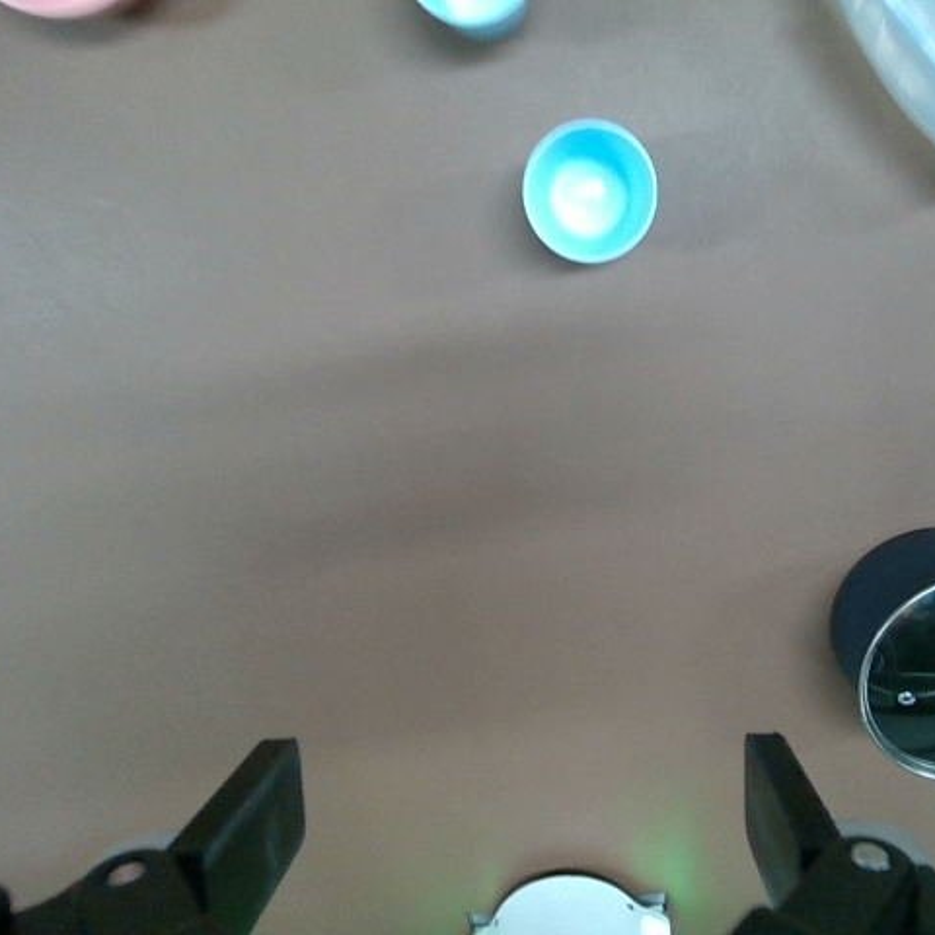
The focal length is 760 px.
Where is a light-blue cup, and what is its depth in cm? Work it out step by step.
Position in the image: (591, 180)
Edge pixels: (590, 119), (590, 261)
Size in the image = 261 − 119 = 142 px
Physical size ≈ 8.6 cm
Depth = focal length × physical size ÷ size in the image = 760 × 8.6 ÷ 142 = 46.0 cm
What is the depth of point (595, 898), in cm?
66.7
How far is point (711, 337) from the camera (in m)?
0.536
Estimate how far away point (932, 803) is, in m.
0.654
